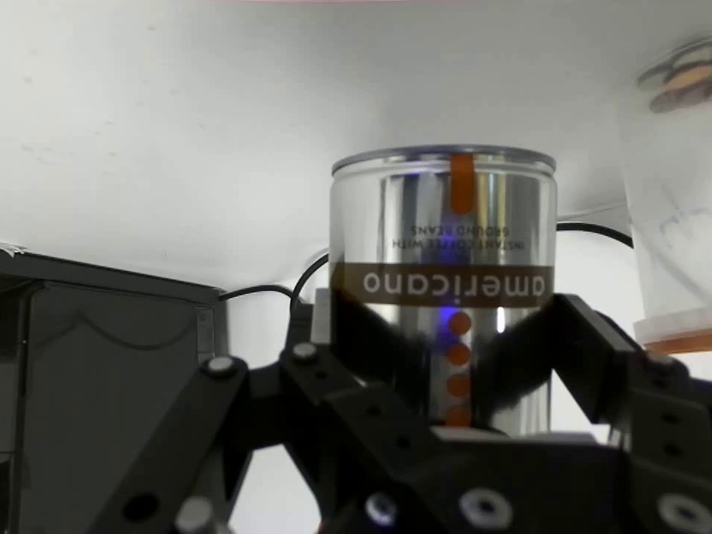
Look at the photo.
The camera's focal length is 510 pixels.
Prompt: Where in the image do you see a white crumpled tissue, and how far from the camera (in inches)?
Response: Not in view.

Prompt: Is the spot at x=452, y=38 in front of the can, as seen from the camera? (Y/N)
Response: N.

